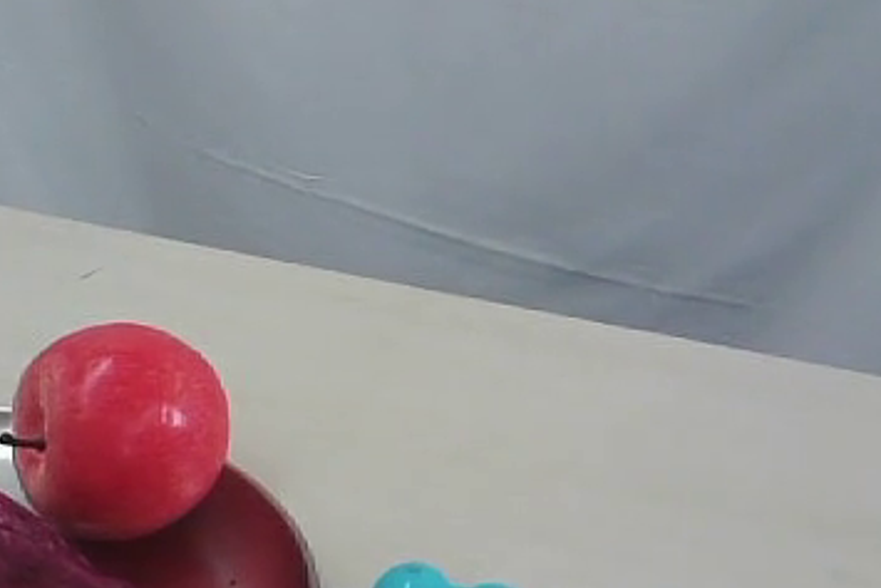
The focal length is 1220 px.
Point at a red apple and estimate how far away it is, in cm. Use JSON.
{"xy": [117, 435], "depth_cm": 43.2}
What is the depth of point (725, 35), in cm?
92.9
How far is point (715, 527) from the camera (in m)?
0.512
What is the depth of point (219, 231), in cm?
111.0
